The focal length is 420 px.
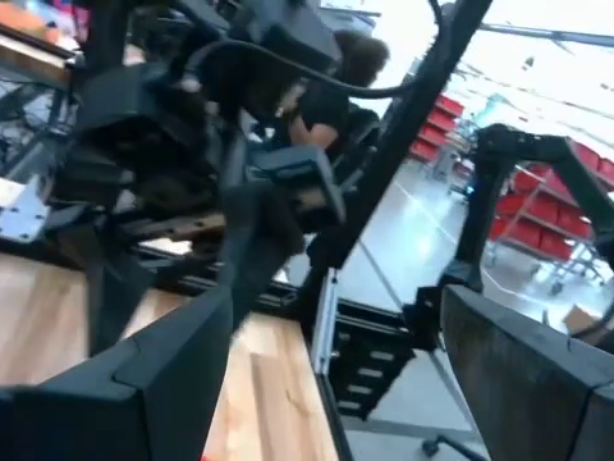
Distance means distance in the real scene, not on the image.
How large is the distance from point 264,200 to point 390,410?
1.94m

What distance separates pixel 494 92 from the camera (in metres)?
4.86

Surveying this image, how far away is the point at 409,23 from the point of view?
4.24 m

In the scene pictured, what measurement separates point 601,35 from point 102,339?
4976 mm

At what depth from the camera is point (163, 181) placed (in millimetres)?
238

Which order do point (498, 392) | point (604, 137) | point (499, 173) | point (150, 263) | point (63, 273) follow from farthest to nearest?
point (604, 137)
point (499, 173)
point (150, 263)
point (63, 273)
point (498, 392)

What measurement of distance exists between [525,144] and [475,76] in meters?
4.88

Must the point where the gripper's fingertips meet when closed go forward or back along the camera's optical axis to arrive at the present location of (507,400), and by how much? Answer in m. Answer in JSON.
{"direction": "back", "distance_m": 0.031}

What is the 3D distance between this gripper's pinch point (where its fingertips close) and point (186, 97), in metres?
0.15

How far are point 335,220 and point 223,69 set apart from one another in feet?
0.39

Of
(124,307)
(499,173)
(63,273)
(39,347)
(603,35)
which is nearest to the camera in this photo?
(124,307)

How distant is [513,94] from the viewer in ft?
15.57

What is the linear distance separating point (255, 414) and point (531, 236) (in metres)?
4.26

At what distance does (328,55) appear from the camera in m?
0.25

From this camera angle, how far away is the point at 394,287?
9.664 feet

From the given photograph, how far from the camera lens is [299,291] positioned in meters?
0.65

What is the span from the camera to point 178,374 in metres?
0.07

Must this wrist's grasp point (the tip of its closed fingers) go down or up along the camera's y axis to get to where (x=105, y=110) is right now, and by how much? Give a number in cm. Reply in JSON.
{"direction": "up", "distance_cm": 8.0}

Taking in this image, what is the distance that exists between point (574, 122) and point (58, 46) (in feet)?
15.68

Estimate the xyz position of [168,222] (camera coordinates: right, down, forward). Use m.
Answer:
(-0.083, -0.005, 0.248)

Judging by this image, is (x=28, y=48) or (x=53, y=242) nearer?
(x=53, y=242)

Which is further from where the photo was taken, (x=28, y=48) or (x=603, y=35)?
(x=603, y=35)

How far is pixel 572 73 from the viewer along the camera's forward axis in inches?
171.77

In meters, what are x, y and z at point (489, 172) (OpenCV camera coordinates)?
(0.303, -0.096, 0.689)

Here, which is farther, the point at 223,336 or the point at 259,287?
the point at 259,287

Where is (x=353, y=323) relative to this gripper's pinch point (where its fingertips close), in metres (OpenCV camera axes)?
(0.070, 0.138, 0.596)

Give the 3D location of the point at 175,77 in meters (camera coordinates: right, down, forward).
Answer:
(-0.068, -0.079, 0.213)
